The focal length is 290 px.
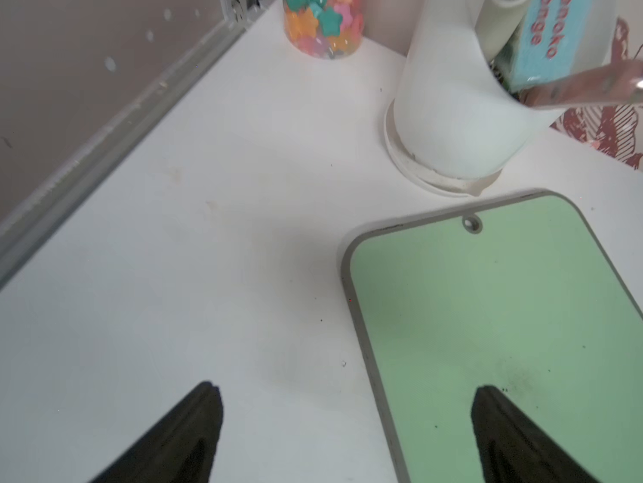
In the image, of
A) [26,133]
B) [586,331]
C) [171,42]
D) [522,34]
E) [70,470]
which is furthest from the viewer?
[171,42]

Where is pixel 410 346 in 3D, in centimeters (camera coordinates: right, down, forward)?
(6.3, 6.9, 20.0)

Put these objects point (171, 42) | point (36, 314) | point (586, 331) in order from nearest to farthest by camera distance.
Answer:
point (36, 314) → point (586, 331) → point (171, 42)

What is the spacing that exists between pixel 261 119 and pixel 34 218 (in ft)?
0.59

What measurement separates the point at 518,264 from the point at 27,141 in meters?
0.41

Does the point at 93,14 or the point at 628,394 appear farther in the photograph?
the point at 93,14

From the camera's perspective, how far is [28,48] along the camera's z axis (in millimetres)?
227

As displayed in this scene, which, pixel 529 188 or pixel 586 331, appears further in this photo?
pixel 529 188

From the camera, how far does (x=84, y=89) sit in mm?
266

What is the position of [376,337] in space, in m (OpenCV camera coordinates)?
(0.040, 0.063, 0.201)

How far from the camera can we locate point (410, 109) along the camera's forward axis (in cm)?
21.1

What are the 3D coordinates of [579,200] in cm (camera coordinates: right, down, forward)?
(26.5, -3.9, 26.8)

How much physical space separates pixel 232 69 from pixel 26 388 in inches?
10.33

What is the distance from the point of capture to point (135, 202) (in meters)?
0.23

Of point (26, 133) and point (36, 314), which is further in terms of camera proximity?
point (26, 133)

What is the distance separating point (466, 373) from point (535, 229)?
0.15 metres

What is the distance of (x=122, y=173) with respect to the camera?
0.23m

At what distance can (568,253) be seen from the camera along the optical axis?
0.24m

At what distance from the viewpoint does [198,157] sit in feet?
0.80

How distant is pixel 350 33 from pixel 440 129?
163mm

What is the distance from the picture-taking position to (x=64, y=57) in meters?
0.25

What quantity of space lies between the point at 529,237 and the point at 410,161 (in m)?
0.13

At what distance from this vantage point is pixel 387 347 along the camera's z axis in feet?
0.65
